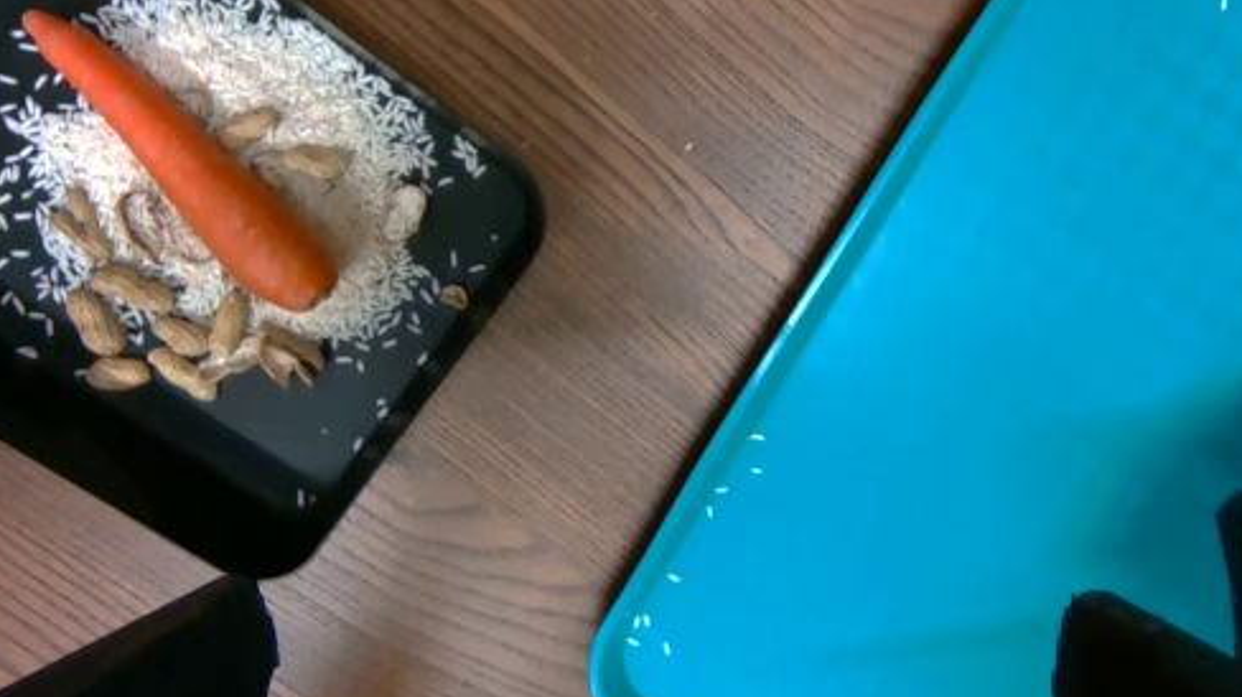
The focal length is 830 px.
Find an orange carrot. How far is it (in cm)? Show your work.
Pixel: (181, 151)
Opposite edges: (49, 13), (317, 299)
Span in the image = sqrt((317 - 49)^2 + (299 - 13)^2) = 392 px
Real span ≈ 13.4 cm
Distance = focal length * real span / span in the image = 830 * 13.4 / 392 = 28.4 cm
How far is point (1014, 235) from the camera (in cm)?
33.5
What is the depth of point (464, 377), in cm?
33.1
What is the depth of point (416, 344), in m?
0.324
